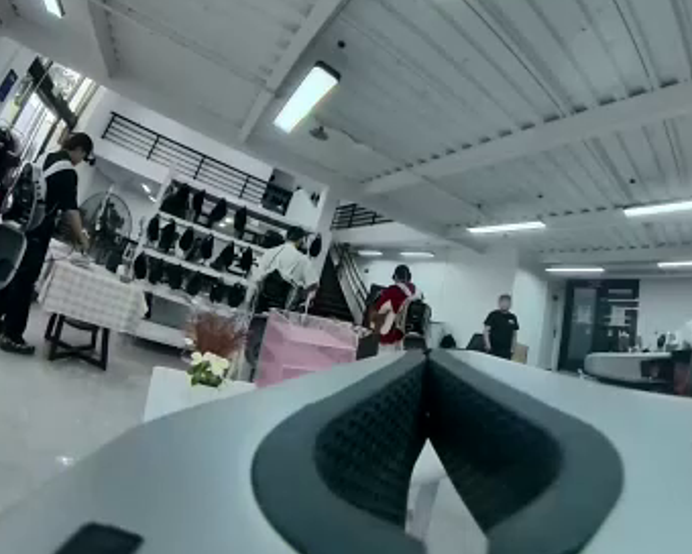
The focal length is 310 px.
How far from the camera would you say the spot at pixel (x=536, y=308) is? Answer in centimetres. 477 cm
the depth at the spot at pixel (x=184, y=80)? Answer in centimetres. 296 cm
Depth reading at the spot at pixel (x=422, y=123)? Answer in centimetres. 256 cm
